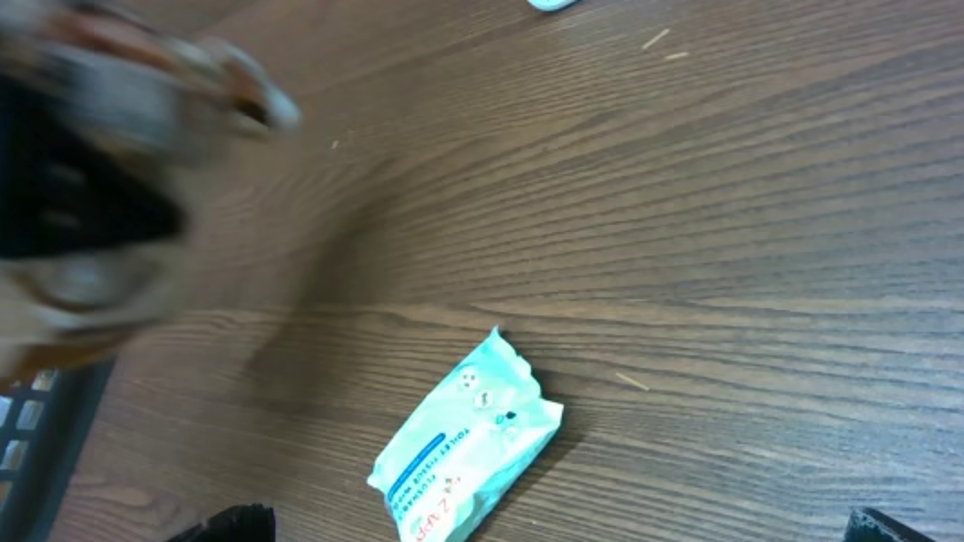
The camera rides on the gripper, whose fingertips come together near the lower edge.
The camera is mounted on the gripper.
Q: The white printed packet, left of the hand or right of it? Return JSON.
A: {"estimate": "left"}
Q: How far forward must the end effector still travel before its fingertips draw level with the white printed packet in mm? Return JSON.
A: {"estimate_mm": 177}
